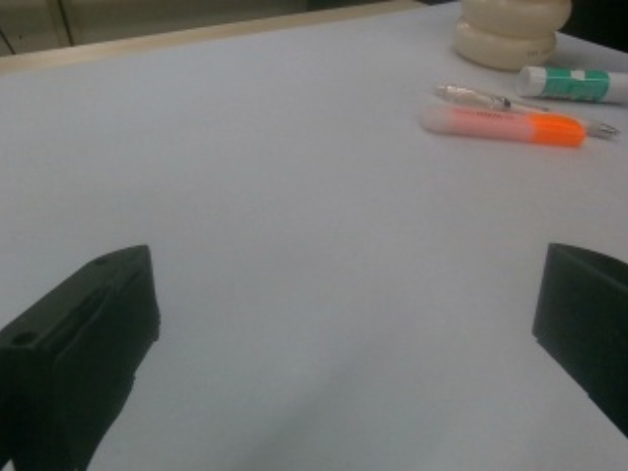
Operator: Tell me: the surface at x=261, y=234 or the surface at x=617, y=152, which is nearer the camera?
Robot: the surface at x=261, y=234
Operator: Please tell me the depth of the surface at x=369, y=316 as seen from the camera.
Robot: 0.192 metres
Operator: Guess how far the surface at x=234, y=336 is from the lens.
Robot: 0.179 metres
